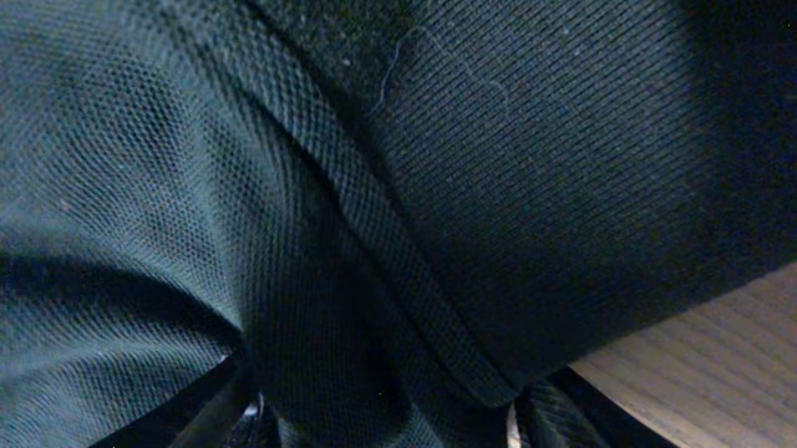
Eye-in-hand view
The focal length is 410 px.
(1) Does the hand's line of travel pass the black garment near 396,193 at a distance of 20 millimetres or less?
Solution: Nope
